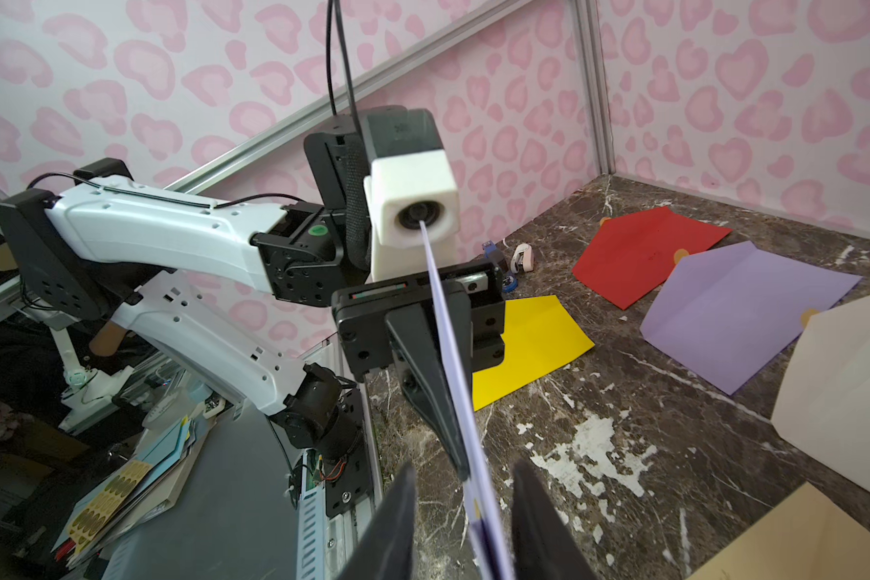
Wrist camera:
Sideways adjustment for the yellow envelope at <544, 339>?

13 cm right

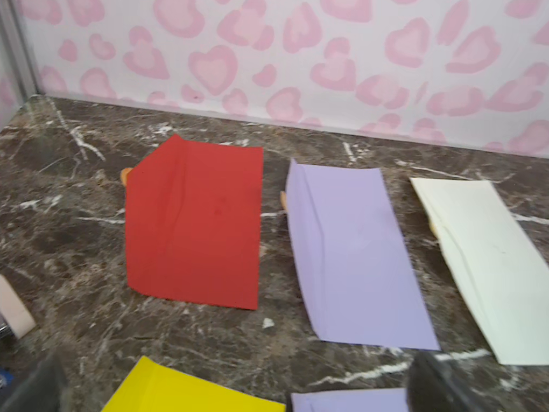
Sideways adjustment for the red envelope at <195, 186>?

4 cm left

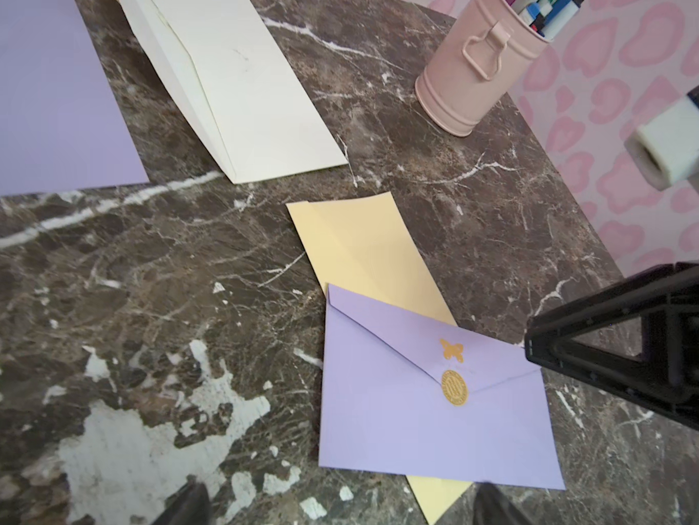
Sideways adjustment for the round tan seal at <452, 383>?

9 cm right

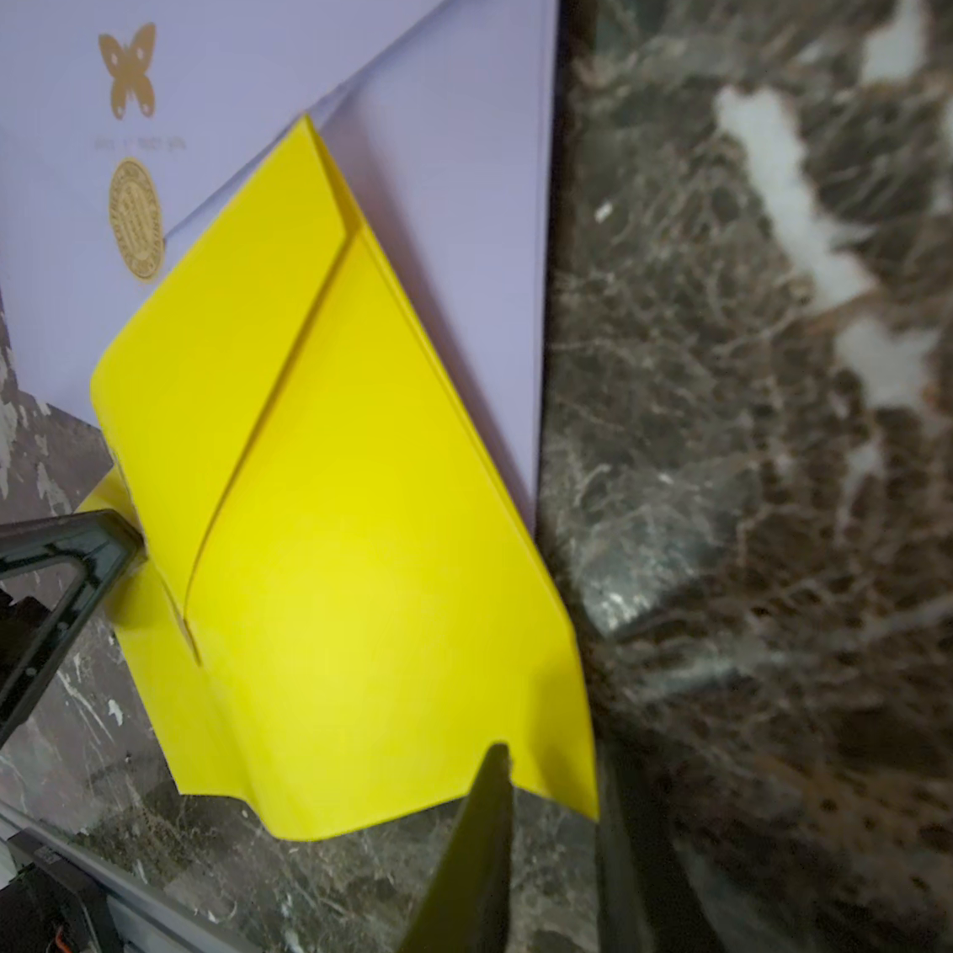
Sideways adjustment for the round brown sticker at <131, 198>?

10 cm left

